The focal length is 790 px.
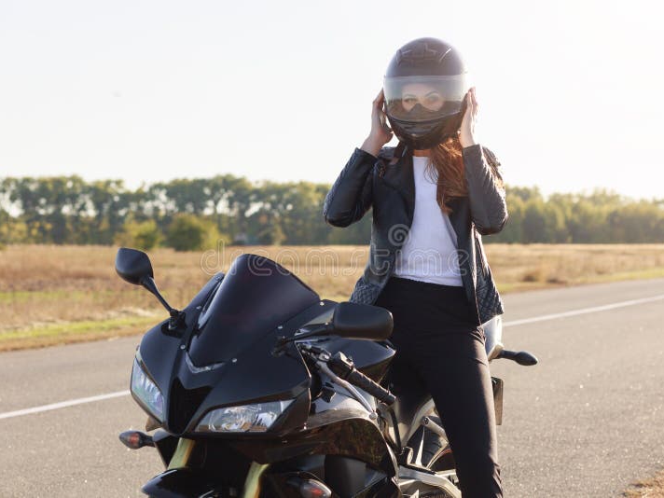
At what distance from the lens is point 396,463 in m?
2.83

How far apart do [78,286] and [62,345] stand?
20799 mm

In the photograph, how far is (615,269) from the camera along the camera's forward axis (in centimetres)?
3227

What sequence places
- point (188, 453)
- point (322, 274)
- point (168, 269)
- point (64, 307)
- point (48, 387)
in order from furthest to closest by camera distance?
point (168, 269), point (322, 274), point (64, 307), point (48, 387), point (188, 453)

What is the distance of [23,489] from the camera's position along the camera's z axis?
4.76m

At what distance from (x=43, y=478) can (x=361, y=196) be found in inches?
120

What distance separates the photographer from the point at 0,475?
504 centimetres

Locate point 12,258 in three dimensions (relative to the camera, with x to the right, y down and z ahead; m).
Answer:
(-13.37, 0.41, 33.16)

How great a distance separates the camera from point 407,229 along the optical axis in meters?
3.19

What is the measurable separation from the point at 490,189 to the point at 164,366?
1.43m

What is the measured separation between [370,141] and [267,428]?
4.53 ft

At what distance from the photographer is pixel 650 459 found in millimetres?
5412

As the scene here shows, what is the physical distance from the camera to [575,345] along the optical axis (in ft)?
34.6

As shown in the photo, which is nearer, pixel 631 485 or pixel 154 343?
pixel 154 343

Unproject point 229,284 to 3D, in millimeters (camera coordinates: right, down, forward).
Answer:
(-331, 116, 2557)

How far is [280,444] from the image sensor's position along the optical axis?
2.38 m

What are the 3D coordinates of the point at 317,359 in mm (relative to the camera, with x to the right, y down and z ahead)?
(-44, 340, 2426)

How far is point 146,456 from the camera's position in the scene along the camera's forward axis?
547 cm

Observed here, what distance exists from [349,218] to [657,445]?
148 inches

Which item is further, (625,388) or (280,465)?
(625,388)

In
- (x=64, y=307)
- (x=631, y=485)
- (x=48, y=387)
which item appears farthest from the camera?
(x=64, y=307)

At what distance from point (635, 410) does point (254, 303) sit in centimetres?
538

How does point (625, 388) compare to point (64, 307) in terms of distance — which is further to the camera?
point (64, 307)
